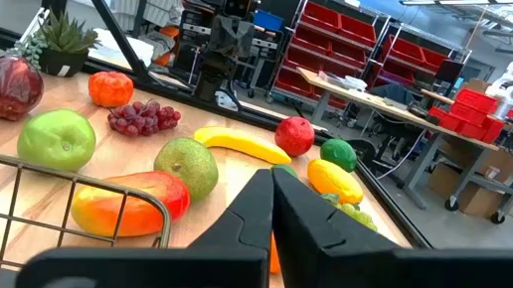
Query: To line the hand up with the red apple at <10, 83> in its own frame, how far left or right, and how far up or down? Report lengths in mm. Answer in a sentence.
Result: In the tool frame, pointing the fingers straight at the red apple at <10, 83> calls for a shift of 305 mm left and 37 mm down.
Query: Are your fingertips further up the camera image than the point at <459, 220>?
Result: Yes.
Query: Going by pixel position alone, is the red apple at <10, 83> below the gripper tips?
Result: No.
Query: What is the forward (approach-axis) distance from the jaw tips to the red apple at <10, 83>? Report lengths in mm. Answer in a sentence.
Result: Counting only the direction the gripper points, the red apple at <10, 83> is ahead of the jaw tips by 307 mm.
